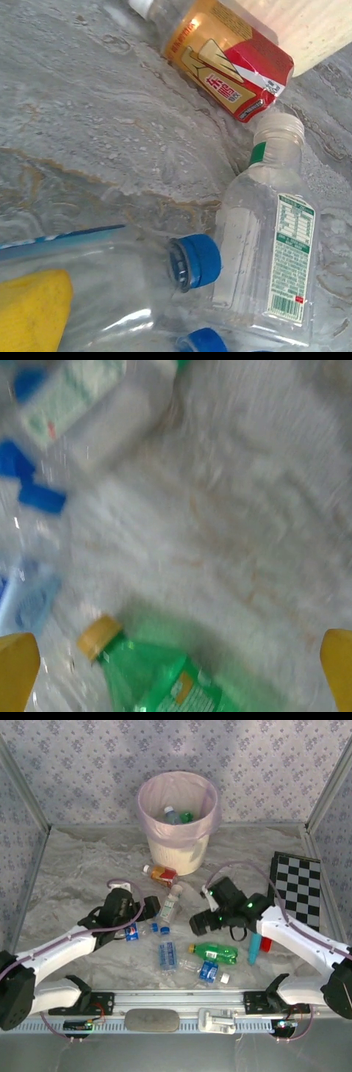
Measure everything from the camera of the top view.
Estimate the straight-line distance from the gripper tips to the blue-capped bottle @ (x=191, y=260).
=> Approximately 68 millimetres.
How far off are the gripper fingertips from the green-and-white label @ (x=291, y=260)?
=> Approximately 90 millimetres.
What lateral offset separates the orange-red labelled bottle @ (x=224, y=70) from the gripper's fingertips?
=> Right: 8 millimetres.
